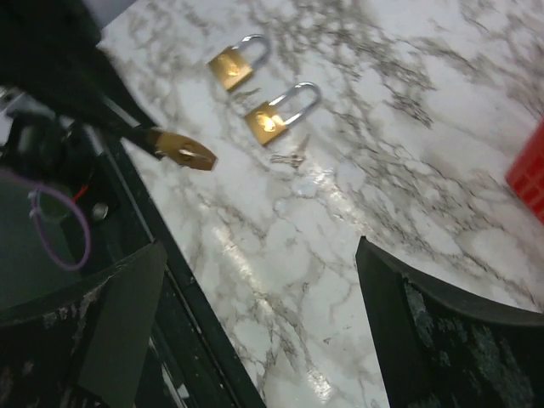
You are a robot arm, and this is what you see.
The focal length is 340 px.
What's the distance between the gripper's fingertips and the padlock at (265, 122), in mm? No need to be exact. Just the number.
Answer:
363
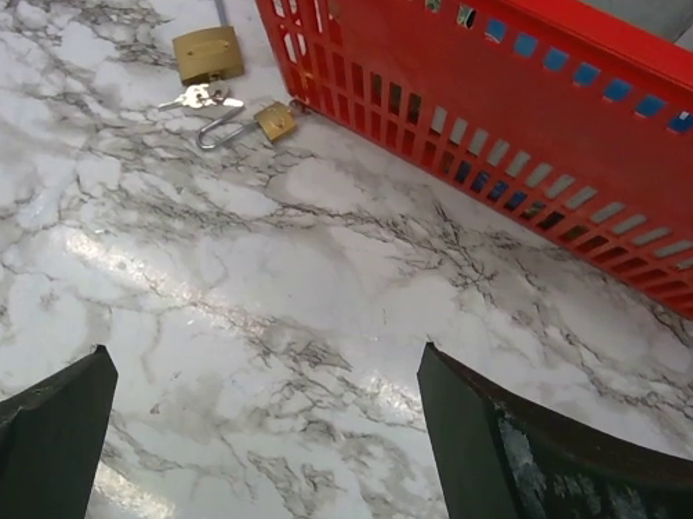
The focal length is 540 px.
What's the distance between the gripper's fingertips and the brass padlock at (207, 54), in mm? No need to be exact. Just the number.
Answer:
404
